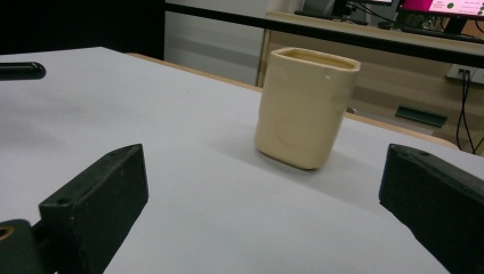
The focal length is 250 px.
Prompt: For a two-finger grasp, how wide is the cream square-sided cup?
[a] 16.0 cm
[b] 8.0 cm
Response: [b]

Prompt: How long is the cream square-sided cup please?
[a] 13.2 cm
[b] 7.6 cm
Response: [a]

